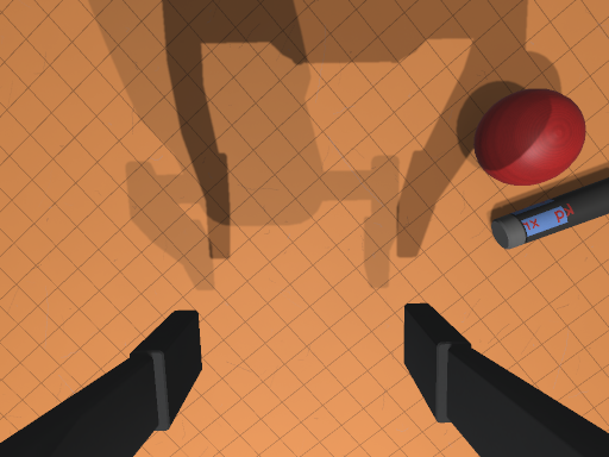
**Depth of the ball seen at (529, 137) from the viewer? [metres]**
0.140 m, roughly.

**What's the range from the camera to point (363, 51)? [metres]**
That's 0.175 m.

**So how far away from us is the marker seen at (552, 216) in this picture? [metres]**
It's about 0.169 m away.

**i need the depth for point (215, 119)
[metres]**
The camera is 0.182 m from point (215, 119).

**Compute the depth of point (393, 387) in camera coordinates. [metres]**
About 0.201 m from the camera.

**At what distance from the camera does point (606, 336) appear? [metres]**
Somewhere near 0.194 m.

